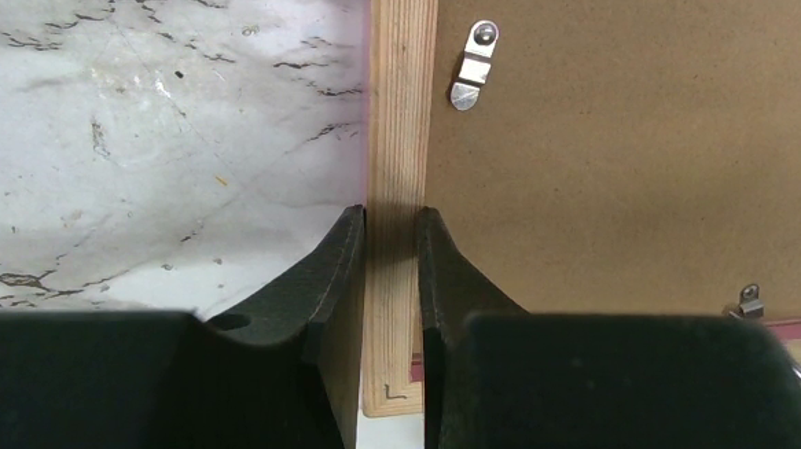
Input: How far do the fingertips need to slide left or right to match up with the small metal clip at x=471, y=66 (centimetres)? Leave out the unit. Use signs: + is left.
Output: -2.0
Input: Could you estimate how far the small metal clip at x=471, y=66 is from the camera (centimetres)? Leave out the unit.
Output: 13.8
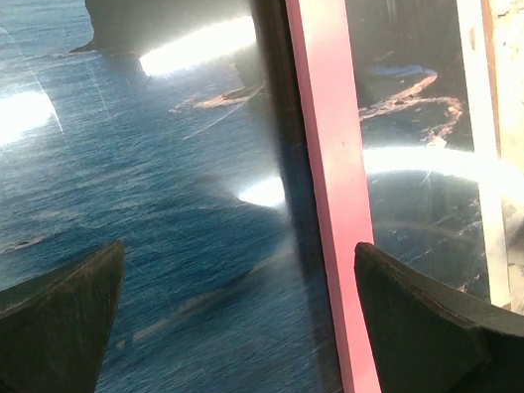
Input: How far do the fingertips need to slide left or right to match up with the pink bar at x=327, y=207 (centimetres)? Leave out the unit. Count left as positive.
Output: -4.0
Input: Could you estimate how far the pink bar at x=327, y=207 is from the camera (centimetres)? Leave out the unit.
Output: 17.9
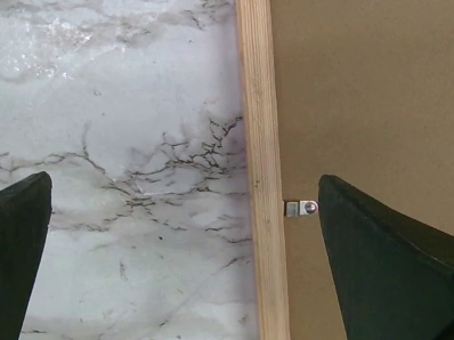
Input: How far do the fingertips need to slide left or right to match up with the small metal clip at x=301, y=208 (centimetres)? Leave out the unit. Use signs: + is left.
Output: -5.5
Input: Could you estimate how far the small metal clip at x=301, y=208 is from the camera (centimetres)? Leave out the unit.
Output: 22.2
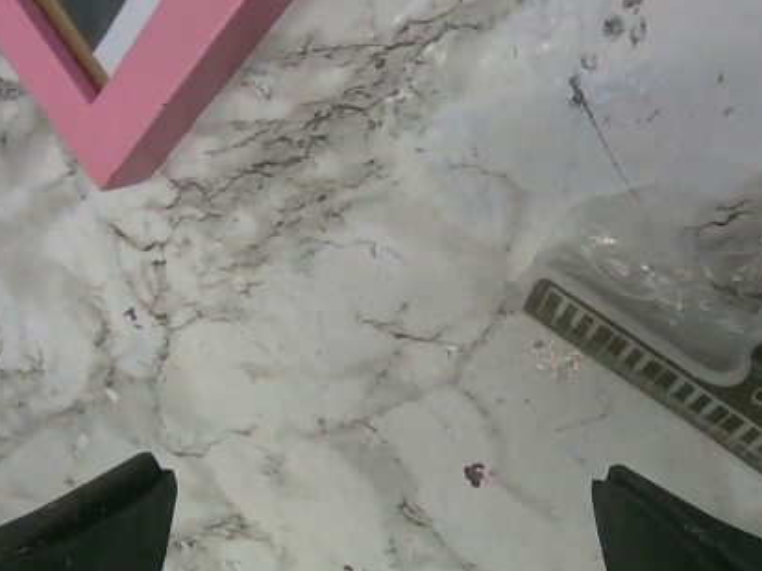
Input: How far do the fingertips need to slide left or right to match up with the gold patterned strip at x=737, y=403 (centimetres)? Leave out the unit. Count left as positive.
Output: -8.8
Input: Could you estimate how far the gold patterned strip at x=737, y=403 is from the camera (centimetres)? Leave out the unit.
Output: 18.1
